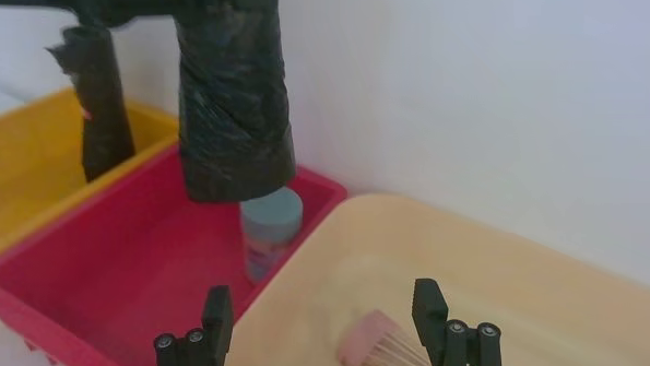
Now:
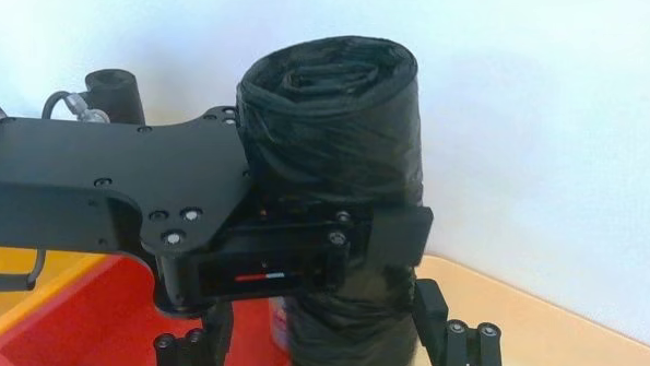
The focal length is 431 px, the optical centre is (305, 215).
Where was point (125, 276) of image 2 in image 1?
[104, 219]
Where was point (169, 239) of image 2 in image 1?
moved
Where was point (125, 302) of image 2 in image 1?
[104, 245]
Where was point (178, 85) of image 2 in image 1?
[152, 45]
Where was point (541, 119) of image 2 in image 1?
[482, 53]
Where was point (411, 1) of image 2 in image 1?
out of view
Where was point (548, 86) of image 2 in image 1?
[487, 22]
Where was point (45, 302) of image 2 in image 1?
[28, 236]
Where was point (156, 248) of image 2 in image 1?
moved
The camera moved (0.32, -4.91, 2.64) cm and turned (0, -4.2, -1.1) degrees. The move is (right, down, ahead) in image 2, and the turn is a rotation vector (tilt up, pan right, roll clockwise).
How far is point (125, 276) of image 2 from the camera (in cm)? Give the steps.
In image 1: (104, 219)
Lens distortion: small
With the camera's turn undone = (104, 219) rotated by (0, 4.2, 1.1) degrees = (141, 215)
Shift in y = 215 - 276 = -61 px
Pixels from centre = 215 - 215 = 0 px
Depth = (focal length * move down - pixels from centre * move ahead) / shift = (431 * (-4.91) - 0 * 2.64) / (-61) = (-2116.21 - 0) / (-61) = -2116.21 / (-61) = 34.7 cm
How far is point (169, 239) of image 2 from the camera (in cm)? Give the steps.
In image 1: it moved, so can't triangulate
Depth by eye: about 10.6 cm
